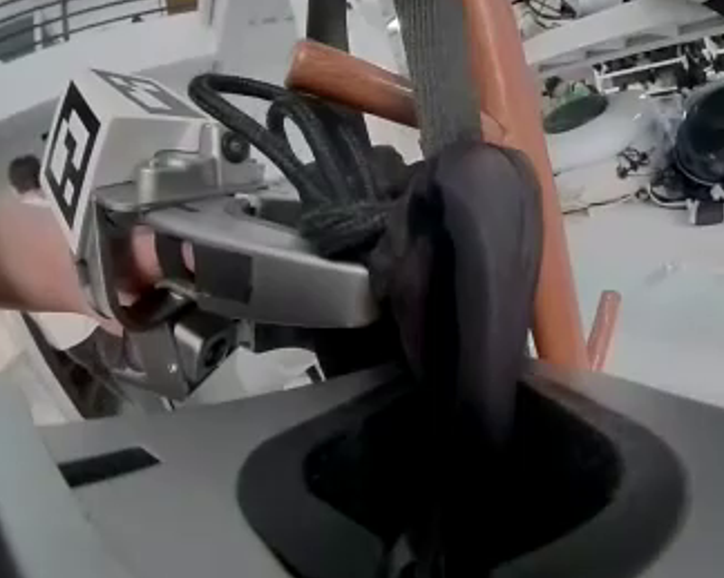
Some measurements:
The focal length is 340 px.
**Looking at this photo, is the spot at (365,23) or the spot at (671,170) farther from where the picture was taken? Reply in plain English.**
Of the spot at (365,23) and the spot at (671,170), the camera is farther from the spot at (365,23).

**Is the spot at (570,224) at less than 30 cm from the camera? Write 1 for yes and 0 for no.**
0

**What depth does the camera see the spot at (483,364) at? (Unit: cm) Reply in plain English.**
The spot at (483,364) appears at a camera distance of 8.2 cm.

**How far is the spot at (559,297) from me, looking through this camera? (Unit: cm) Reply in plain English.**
The estimated depth of the spot at (559,297) from the camera is 17.0 cm.

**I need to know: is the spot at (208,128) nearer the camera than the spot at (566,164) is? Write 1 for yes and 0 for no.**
1

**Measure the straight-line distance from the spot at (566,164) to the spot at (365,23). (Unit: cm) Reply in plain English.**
A straight line from the spot at (566,164) to the spot at (365,23) would be 88.1 cm long.

